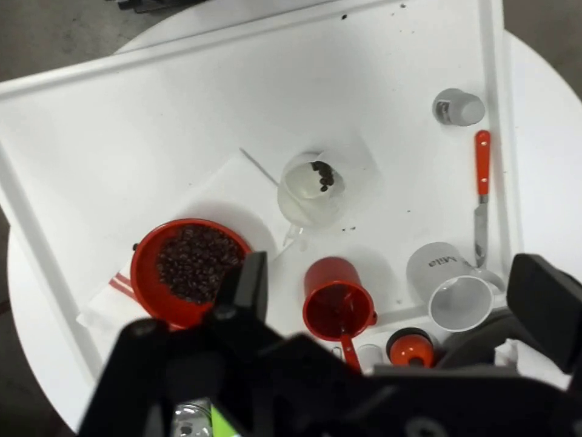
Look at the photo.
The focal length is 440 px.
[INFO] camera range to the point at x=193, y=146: 58.1 centimeters
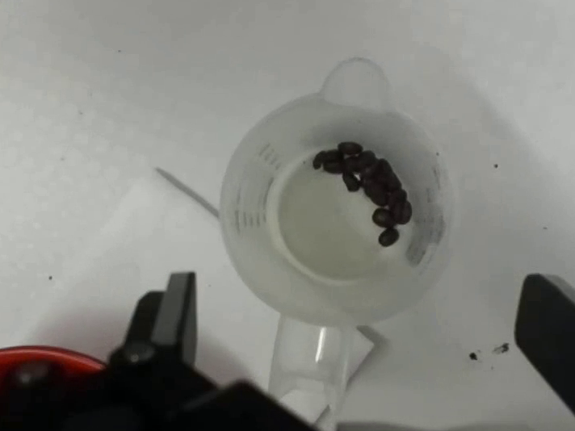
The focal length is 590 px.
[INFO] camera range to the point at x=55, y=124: 31.8 centimeters
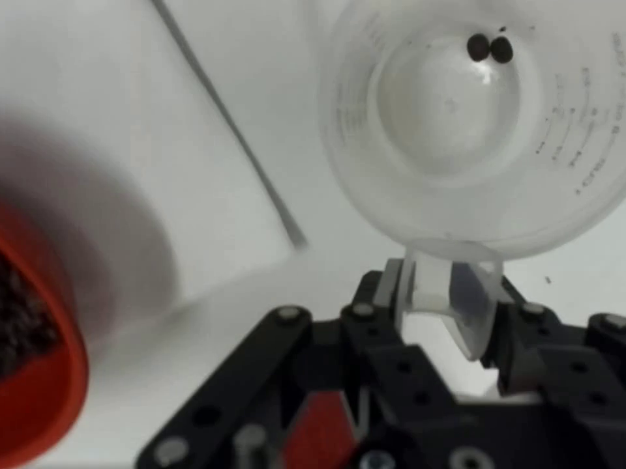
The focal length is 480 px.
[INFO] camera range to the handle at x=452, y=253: 15.1 centimeters
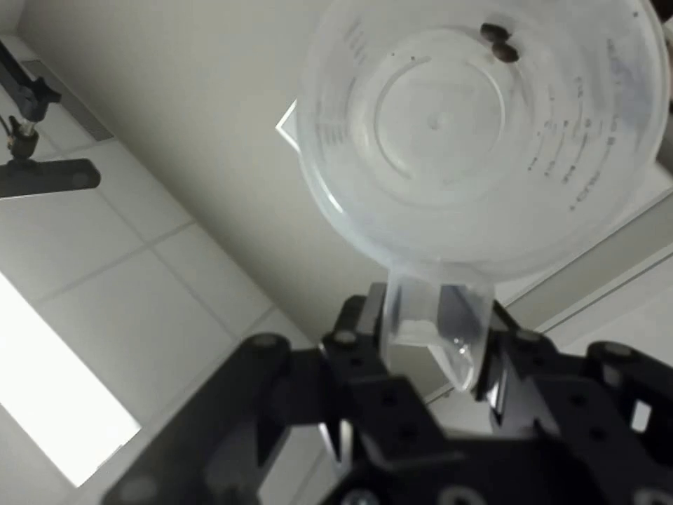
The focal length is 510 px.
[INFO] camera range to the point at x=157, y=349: 212.6 centimeters
